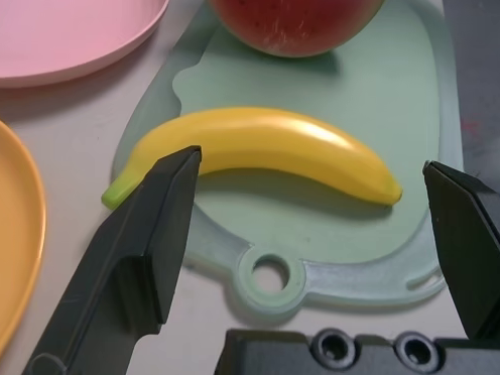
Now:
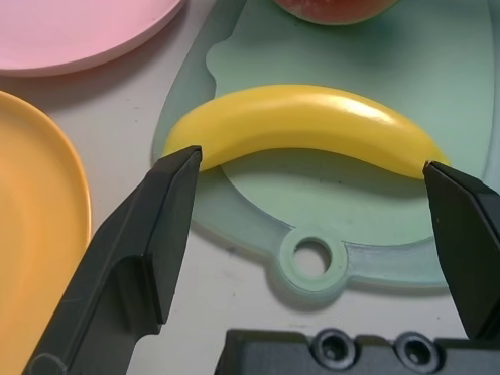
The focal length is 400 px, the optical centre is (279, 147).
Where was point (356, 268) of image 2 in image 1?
[313, 285]
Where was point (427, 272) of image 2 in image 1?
[380, 289]
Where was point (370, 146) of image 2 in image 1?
[328, 168]
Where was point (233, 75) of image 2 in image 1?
[198, 99]
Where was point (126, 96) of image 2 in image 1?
[89, 113]
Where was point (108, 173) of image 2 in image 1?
[64, 187]
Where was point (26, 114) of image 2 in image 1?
out of view
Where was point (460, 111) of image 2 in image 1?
[408, 143]
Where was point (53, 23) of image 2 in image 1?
[17, 38]
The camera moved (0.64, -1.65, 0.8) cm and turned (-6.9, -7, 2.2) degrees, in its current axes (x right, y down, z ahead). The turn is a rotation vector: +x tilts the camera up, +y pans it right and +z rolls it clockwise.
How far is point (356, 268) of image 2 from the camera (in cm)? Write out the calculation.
In image 1: (313, 285)
Lens distortion: small
Without the rotation = (313, 285) rotated by (6.9, 7, -2.2) degrees = (365, 233)
Parallax in y = 233 - 268 = -35 px
Pixels from centre = 233 - 147 = 86 px
Depth = (focal length * move down - pixels from centre * move ahead) / parallax = (400 * (-1.65) - 86 * 0.8) / (-35) = (-660 - 68.8) / (-35) = -728.8 / (-35) = 20.8 cm
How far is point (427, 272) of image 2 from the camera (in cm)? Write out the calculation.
In image 1: (380, 289)
Lens distortion: small
Without the rotation = (380, 289) rotated by (6.9, 7, -2.2) degrees = (434, 236)
Parallax in y = 236 - 272 = -36 px
Pixels from centre = 236 - 147 = 89 px
Depth = (focal length * move down - pixels from centre * move ahead) / parallax = (400 * (-1.65) - 89 * 0.8) / (-36) = (-660 - 71.2) / (-36) = -731.2 / (-36) = 20.3 cm
